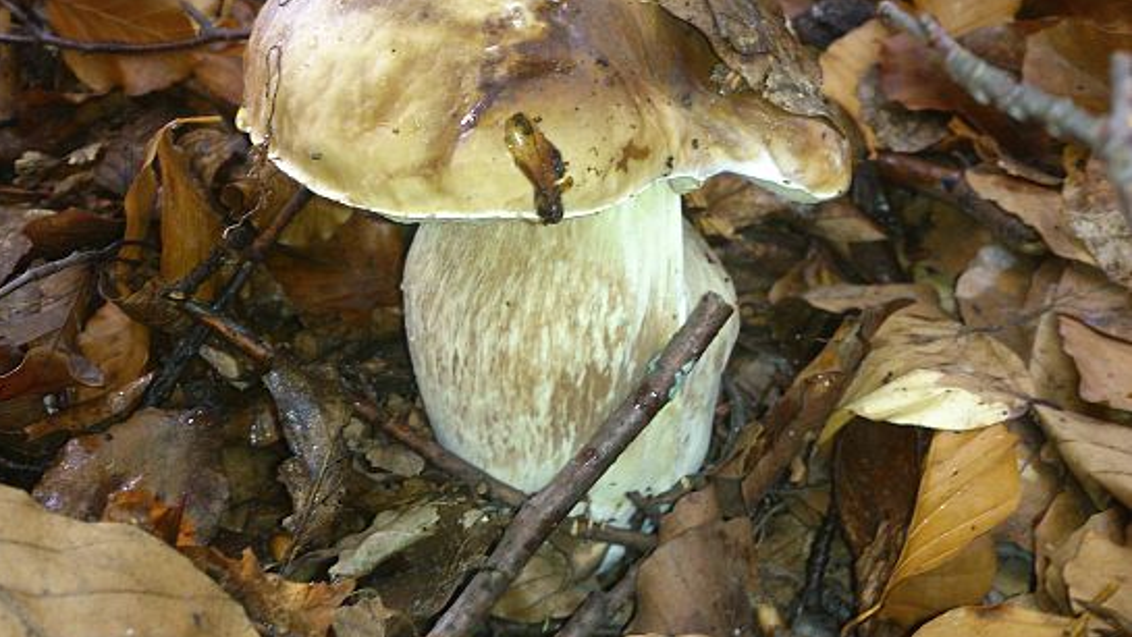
5 centimeters wide hole, the mushroom stem @ [561, 341] pass or not
Options: Yes | No

No

The dry twig @ [582, 472] — how wide is it in reality?

0.7 centimeters

Distance of the boletus edulis mushroom @ [524, 169] from the lens?
Options: 26.8 centimeters | 48.2 centimeters

26.8 centimeters

How long is it, the twig @ [416, 438]?
Options: 6.3 centimeters | 11.7 centimeters

11.7 centimeters

